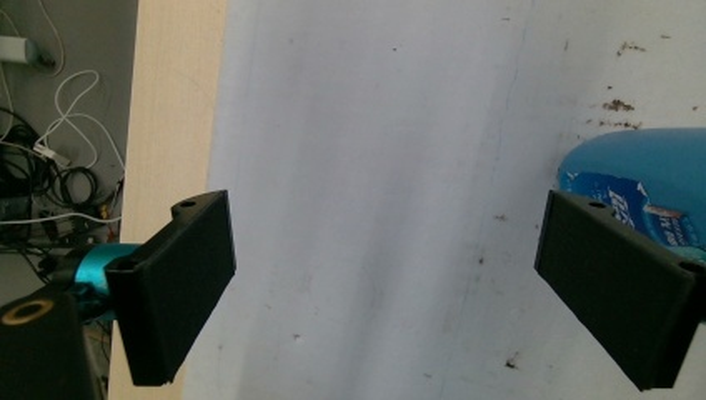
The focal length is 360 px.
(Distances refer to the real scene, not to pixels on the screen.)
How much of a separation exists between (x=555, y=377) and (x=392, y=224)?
0.150 m

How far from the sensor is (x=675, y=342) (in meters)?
0.066

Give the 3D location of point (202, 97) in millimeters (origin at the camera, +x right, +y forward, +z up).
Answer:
(-121, 290, 83)

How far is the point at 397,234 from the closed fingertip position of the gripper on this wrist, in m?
0.140

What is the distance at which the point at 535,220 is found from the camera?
231mm

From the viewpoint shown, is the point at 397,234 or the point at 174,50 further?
the point at 174,50

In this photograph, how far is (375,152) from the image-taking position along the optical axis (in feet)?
0.809

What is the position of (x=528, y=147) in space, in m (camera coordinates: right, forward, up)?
(0.110, 0.227, 0.033)

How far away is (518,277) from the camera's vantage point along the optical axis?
9.36 inches

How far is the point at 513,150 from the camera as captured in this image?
0.750 ft

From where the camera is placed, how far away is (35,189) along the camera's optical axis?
1091 millimetres

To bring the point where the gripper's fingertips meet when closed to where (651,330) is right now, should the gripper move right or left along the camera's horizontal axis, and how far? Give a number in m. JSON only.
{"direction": "right", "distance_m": 0.048}

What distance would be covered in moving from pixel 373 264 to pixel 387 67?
0.134 m

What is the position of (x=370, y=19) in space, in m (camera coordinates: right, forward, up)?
(0.011, 0.236, 0.118)

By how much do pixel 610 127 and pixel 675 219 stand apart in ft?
0.382

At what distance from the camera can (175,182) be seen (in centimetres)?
30.4

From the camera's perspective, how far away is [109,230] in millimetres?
1077

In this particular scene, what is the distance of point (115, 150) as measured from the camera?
102.8cm

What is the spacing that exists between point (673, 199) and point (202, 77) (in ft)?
0.983

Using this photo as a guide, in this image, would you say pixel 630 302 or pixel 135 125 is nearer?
pixel 630 302

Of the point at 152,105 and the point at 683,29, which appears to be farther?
the point at 152,105

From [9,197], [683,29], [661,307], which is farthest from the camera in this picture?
[9,197]

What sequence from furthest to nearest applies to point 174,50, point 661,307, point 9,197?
point 9,197
point 174,50
point 661,307

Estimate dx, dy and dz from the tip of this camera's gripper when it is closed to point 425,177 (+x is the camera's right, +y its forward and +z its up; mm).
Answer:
(39, 129, 23)

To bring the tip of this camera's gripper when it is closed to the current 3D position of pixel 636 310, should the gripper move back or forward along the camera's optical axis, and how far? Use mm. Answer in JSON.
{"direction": "back", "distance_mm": 41}

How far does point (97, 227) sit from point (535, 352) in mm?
1229

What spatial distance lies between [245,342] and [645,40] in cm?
33.7
